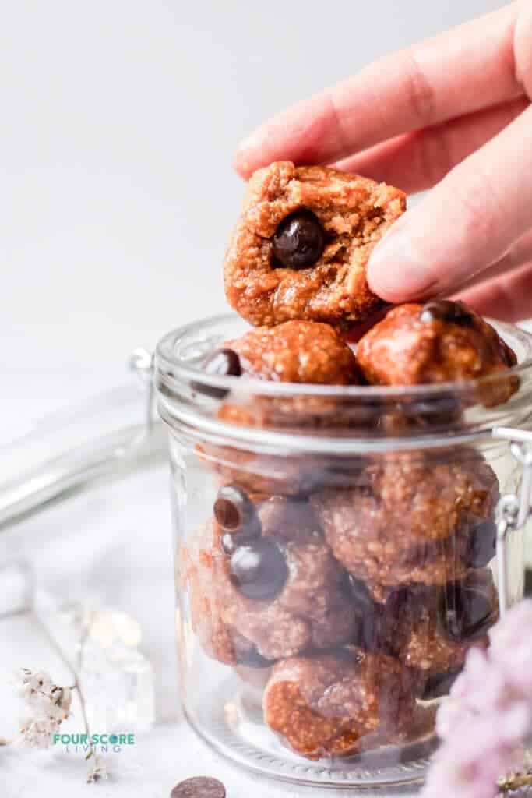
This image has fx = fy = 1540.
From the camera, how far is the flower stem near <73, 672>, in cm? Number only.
36.1
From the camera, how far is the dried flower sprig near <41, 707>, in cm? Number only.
33.0
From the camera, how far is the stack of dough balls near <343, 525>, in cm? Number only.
30.4
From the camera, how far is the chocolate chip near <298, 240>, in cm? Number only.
32.8
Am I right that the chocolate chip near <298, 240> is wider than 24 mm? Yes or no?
no
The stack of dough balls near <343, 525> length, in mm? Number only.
118
